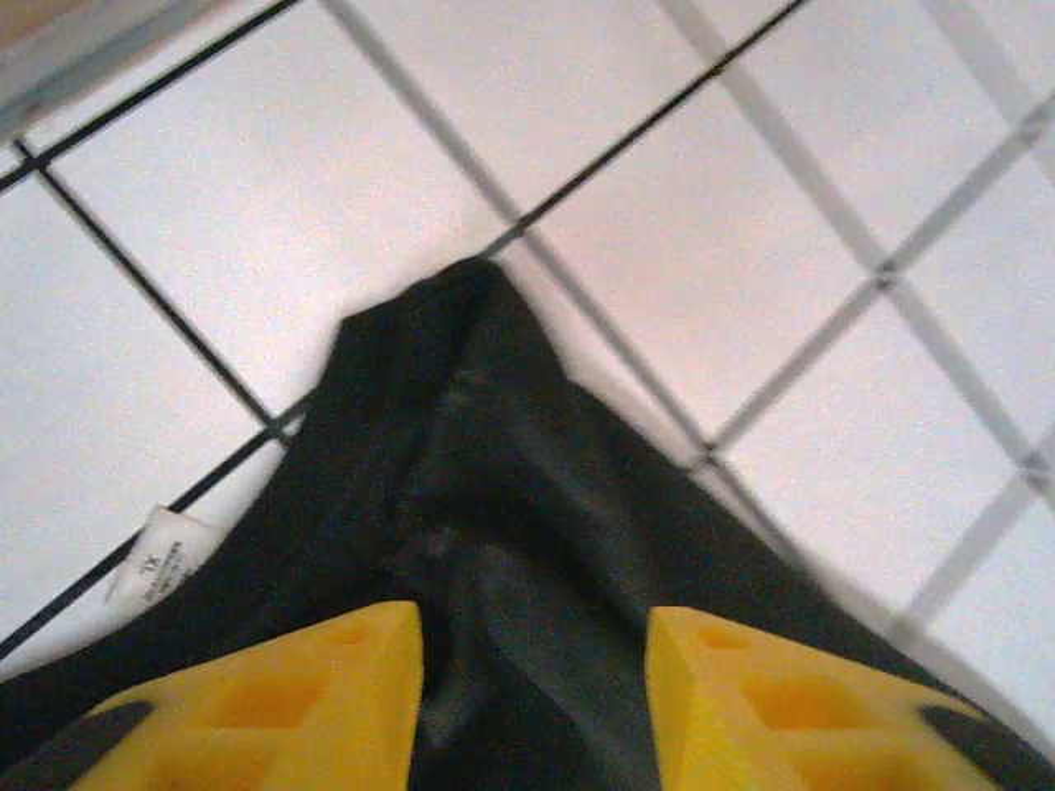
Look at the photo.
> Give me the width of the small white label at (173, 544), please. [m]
about 0.017 meters
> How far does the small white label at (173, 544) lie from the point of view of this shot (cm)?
about 18.5 centimeters
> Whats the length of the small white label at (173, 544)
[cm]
about 2.9 centimeters
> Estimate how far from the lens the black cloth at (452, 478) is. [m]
about 0.189 meters
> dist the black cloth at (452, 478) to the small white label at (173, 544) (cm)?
about 8.2 centimeters
